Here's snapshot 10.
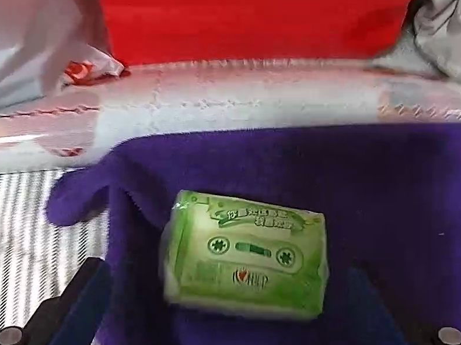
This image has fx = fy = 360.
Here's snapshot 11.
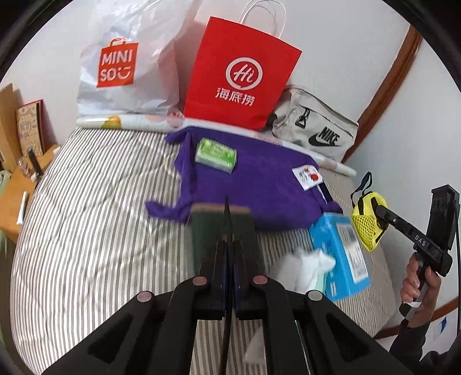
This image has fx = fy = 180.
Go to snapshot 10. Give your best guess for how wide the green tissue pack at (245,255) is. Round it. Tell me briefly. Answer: Somewhere near 0.06 m.
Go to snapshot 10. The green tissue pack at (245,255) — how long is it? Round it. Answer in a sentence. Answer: I'd say 0.08 m.
